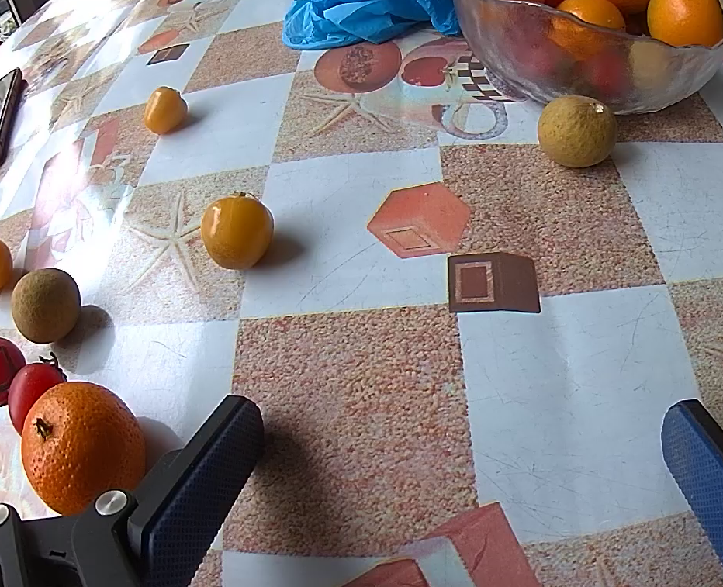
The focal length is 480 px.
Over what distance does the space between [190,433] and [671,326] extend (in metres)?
0.142

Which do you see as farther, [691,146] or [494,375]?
[691,146]

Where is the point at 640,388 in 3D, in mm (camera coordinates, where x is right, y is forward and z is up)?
(73, 111, -27)

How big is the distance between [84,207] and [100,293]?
0.057 m

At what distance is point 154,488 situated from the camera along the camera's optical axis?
0.080 meters

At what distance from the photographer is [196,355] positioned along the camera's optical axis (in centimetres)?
14.1

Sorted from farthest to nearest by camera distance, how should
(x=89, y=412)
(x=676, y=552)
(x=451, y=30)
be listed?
(x=451, y=30) → (x=89, y=412) → (x=676, y=552)

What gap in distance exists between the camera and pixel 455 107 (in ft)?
0.604

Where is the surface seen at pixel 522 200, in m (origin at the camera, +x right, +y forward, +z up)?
(0.054, 0.152, 0.031)

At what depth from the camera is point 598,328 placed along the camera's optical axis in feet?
0.402

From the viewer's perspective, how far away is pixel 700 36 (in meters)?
0.130

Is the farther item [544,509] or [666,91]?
[666,91]

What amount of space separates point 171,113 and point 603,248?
0.192 metres

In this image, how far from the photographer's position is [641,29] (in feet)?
0.522

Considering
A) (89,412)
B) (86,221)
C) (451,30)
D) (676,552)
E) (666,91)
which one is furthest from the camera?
(451,30)

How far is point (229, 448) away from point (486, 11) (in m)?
0.159

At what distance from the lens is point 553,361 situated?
0.394 feet

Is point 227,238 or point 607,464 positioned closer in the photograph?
point 607,464

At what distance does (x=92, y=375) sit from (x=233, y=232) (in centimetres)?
7.1

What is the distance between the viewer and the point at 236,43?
0.821 ft

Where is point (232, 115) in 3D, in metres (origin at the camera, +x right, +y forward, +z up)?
(-0.063, 0.207, 0.080)

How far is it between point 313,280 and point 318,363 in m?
0.028

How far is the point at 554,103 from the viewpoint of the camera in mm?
143
